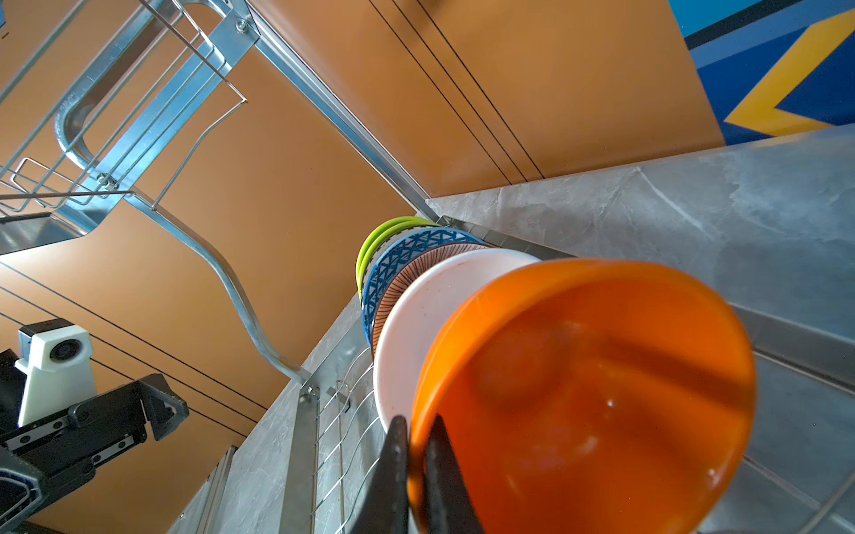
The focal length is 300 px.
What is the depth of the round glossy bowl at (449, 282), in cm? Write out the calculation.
Real span ~ 8.8 cm
Edges: (374, 396), (492, 249)
Span in the image = sqrt((492 - 374)**2 + (396 - 249)**2) = 189 px
Distance from the camera = focal length * real span / span in the image = 300 * 8.8 / 189 = 14.0 cm
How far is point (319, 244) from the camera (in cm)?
74.1
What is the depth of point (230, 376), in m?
0.697
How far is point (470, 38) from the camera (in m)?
0.342
